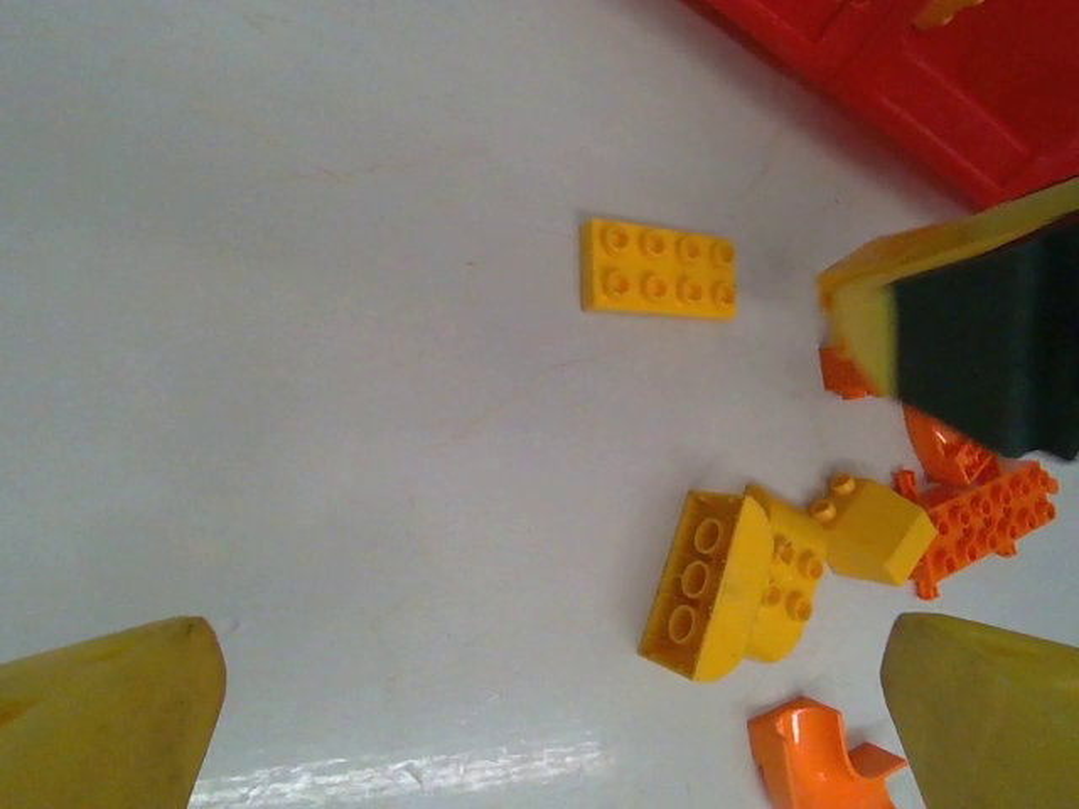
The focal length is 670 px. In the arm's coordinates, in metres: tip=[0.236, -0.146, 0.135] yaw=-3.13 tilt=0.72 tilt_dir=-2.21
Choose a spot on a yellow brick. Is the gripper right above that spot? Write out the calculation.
Yellow brick: at (646, 270)
Spot straight below the gripper: (366, 557)
Offset right in the image ≈ 0.096 m
Offset up in the image ≈ 0.098 m
Image right, in the arm's axes = (cos(yaw), sin(yaw)) = (cos(-3.13), sin(-3.13)) = (-1.000, -0.012)
Image up, in the arm's axes = (-sin(yaw), cos(yaw)) = (0.012, -1.000)
Move = offset right × image right + offset up × image up = 0.096 × (-1.000, -0.012) + 0.098 × (0.012, -1.000) = (-0.095, -0.099) m
New position = tip + move = (0.236, -0.146) + (-0.095, -0.099) = (0.141, -0.245) m
Distance to move = √((-0.095)² + (-0.099)²) = 0.137 m
Lined up (within 0.02 m)? 0.137 ≥ 0.02, so no
